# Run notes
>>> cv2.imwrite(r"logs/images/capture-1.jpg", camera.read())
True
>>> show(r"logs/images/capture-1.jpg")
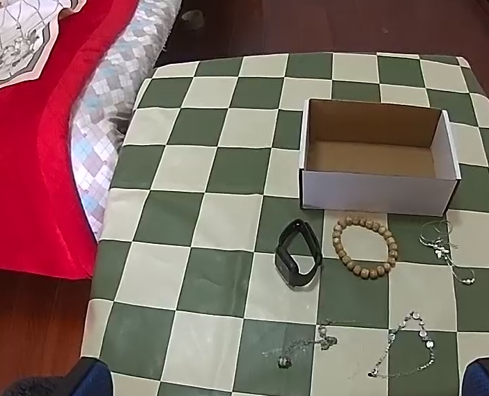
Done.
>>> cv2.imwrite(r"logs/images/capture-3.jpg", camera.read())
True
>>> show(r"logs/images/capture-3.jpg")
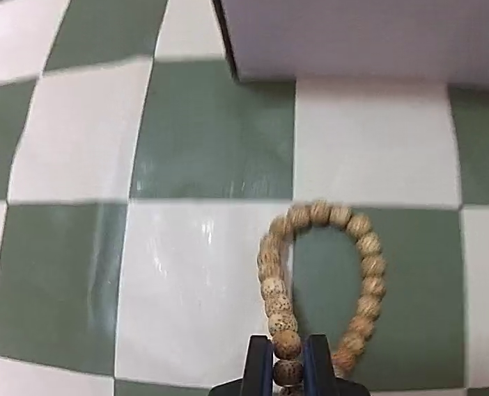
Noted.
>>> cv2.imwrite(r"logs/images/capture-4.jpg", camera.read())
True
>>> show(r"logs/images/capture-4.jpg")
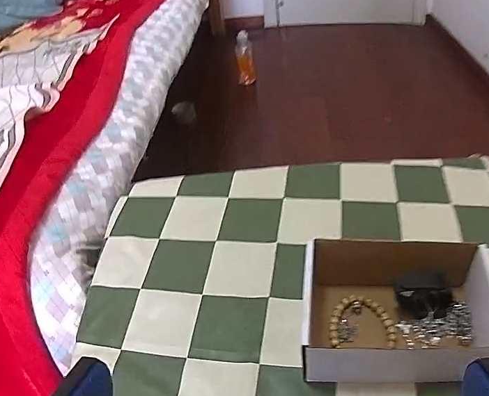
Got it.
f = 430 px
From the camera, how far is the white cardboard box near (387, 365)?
0.330 meters
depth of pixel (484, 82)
1.590 meters
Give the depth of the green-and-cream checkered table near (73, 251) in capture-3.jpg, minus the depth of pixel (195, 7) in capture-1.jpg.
-1.540 meters
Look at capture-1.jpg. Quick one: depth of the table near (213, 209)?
0.516 meters
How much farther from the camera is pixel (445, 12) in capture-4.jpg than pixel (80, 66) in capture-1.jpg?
1.260 meters
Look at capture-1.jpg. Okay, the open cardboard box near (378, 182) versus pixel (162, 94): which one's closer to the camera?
the open cardboard box near (378, 182)
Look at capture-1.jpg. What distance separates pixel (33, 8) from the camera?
0.867 meters
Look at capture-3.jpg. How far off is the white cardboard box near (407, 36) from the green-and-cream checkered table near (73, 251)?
0.177 meters
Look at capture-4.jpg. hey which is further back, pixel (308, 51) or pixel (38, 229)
pixel (308, 51)
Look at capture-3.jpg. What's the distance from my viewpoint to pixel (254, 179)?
0.187 meters
